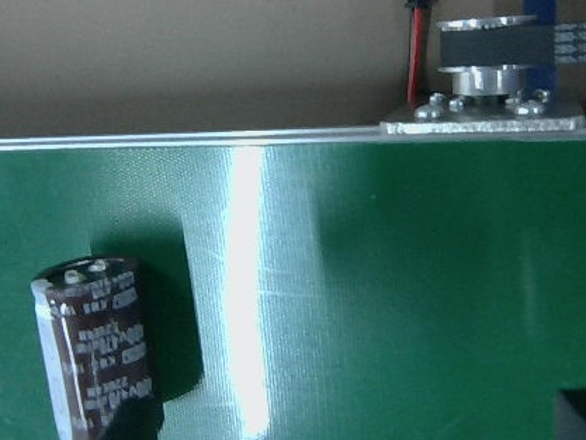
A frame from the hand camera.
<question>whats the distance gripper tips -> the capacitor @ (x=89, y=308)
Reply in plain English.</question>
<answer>Measured from the fingertips, the capacitor @ (x=89, y=308) is 79 mm away.</answer>
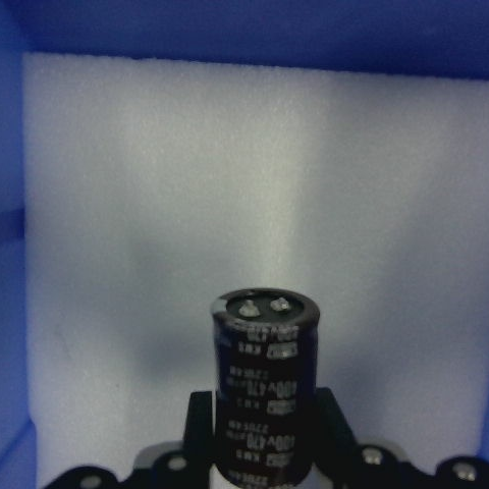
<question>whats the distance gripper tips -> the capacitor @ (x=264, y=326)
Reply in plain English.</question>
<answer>Measured from the fingertips, the capacitor @ (x=264, y=326) is 54 mm away.</answer>
